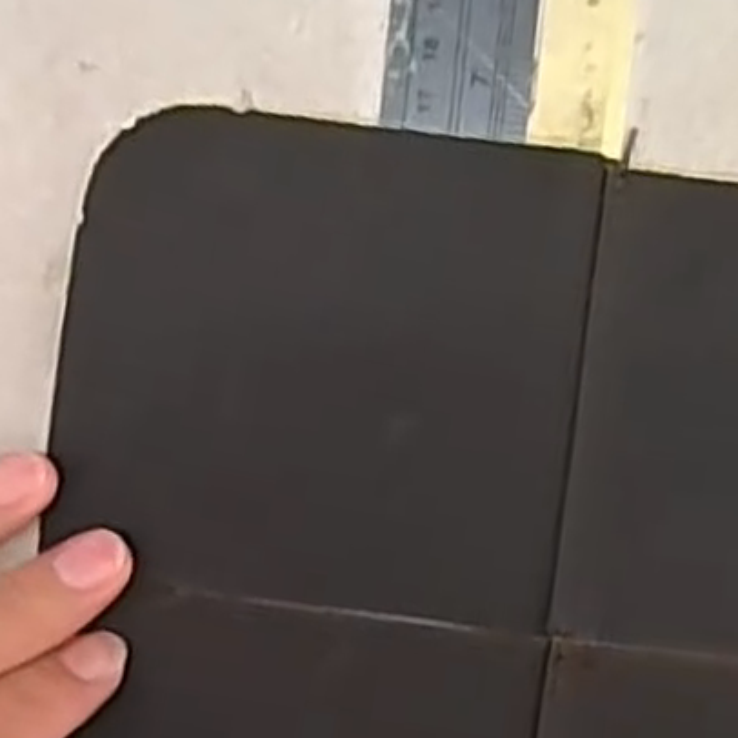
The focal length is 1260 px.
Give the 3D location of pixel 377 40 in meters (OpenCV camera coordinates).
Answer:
(0.002, -0.064, 0.259)

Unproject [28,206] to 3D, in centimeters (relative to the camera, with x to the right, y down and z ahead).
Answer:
(-6.5, -3.1, 25.9)

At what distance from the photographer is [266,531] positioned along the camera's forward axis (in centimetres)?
25.4

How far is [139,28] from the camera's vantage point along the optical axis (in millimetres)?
260

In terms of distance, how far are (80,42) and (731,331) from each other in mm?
139

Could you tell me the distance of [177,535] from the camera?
0.254 meters

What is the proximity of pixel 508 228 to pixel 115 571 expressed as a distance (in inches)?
4.00

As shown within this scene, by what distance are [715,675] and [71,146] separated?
0.164m

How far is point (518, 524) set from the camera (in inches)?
9.89

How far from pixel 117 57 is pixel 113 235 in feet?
0.112

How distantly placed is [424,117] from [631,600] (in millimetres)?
105

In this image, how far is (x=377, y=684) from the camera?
24.9 centimetres

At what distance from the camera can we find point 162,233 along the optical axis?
257 millimetres

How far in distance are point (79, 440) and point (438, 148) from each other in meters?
0.091

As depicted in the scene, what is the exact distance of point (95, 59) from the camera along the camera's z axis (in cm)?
26.0

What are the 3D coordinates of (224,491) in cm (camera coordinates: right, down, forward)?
(-2.8, 2.5, 25.5)

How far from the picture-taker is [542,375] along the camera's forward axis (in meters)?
0.252

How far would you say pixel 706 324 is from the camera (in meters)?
0.253
